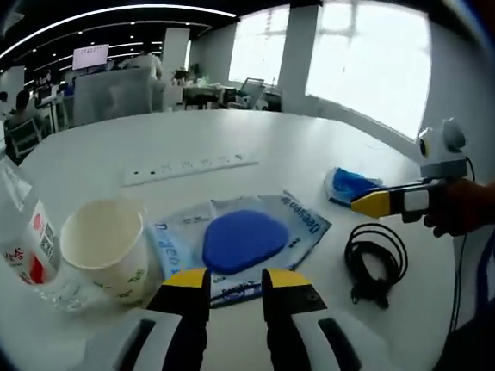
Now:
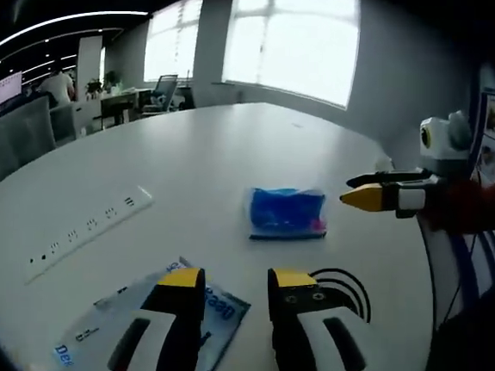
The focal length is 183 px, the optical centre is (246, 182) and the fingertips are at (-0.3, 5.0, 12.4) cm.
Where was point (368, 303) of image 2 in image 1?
[407, 260]
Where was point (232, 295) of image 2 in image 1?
[320, 216]
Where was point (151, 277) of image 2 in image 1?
[262, 197]
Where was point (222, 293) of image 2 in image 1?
[314, 213]
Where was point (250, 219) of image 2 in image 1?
[332, 186]
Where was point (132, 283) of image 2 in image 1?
[245, 197]
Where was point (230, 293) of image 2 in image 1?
[319, 215]
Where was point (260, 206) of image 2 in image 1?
[340, 180]
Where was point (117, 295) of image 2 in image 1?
[235, 200]
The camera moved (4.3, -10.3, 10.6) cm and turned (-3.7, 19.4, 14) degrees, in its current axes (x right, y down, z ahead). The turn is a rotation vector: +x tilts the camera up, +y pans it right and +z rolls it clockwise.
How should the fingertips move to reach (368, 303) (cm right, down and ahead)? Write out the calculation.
Same point in image 1: (407, 260)
Lens distortion: too large to triangulate
Estimated depth: about 16.8 cm
Right of the camera: about 17.1 cm
Down from the camera: about 16.8 cm
Offset = (right, down, depth) - fingertips = (17.1, 16.8, 16.8) - (-0.3, 5.0, 12.4) = (17.4, 11.8, 4.4) cm
Between the fingers? no
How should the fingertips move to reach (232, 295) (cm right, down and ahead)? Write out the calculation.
Same point in image 1: (320, 216)
Lens distortion: too large to triangulate
Estimated depth: about 17.7 cm
Right of the camera: about -1.6 cm
Down from the camera: about 12.7 cm
Offset = (right, down, depth) - fingertips = (-1.6, 12.7, 17.7) - (-0.3, 5.0, 12.4) = (-1.3, 7.7, 5.3) cm
Between the fingers? no
